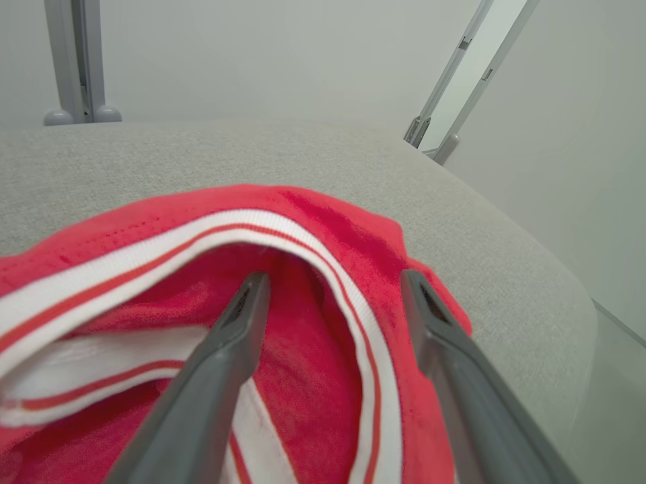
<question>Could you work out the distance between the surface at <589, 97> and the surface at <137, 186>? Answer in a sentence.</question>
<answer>distance from the surface at <589, 97> to the surface at <137, 186> is roughly 100.4 cm</answer>
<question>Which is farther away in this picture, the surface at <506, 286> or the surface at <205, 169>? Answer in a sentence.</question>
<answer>Seen from the camera, of the surface at <506, 286> and the surface at <205, 169> the further one is the surface at <506, 286>.</answer>
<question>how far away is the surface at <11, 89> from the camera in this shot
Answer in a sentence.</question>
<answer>The camera sees the surface at <11, 89> at a depth of 44.8 cm.</answer>
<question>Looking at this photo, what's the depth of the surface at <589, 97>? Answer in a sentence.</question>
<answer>From where the picture was taken, the surface at <589, 97> is about 76.4 cm away.</answer>
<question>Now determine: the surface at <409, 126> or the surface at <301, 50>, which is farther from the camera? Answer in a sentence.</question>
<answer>Comparing the surface at <301, 50> and the surface at <409, 126>, the more distant object is the surface at <409, 126>.</answer>
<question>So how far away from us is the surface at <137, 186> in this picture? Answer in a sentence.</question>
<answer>Measured from the camera, the surface at <137, 186> is 25.7 cm away.</answer>
